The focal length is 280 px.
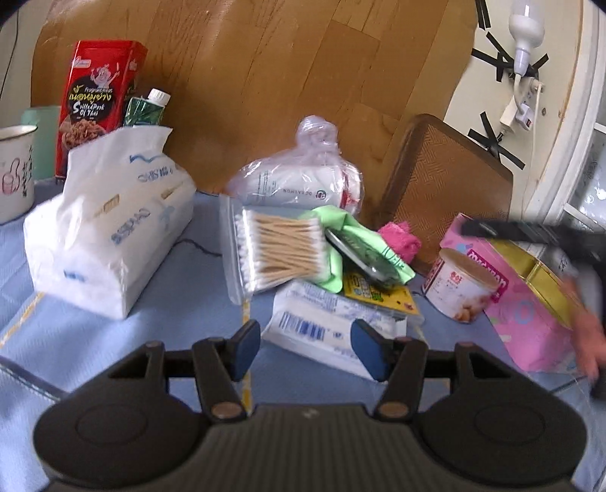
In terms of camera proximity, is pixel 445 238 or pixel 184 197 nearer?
pixel 184 197

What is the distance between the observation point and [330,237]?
9.93 inches

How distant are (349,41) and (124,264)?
44.1cm

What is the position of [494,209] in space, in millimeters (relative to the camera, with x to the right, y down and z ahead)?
(421, -113, 534)

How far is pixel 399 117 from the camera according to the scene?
1.424ft

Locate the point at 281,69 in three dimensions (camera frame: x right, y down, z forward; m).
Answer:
(-0.043, -0.290, 0.359)

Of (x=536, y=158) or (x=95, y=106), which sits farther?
(x=536, y=158)

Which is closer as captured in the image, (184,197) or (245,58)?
(184,197)

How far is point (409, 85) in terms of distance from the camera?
40.2 centimetres

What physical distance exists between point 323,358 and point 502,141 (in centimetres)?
63.4

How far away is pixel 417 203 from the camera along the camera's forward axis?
1.565ft

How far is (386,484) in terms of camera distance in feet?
0.12

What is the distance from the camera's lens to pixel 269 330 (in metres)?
0.17

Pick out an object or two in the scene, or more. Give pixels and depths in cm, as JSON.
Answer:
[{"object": "flat white packet", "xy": [322, 333], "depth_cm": 17.9}, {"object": "blue tablecloth", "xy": [159, 326], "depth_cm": 15.0}, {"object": "pink tin", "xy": [530, 303], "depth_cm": 24.8}, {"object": "crumpled green wrapper", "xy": [330, 217], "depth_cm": 27.1}, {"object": "large white tissue pack", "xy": [110, 231], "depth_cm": 13.1}, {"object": "paper cup", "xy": [464, 284], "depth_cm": 26.9}]

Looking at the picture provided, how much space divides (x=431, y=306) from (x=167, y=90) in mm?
475

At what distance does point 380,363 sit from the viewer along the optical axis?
103 millimetres

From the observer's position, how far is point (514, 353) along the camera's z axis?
9.88 inches

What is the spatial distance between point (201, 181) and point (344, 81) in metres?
0.28
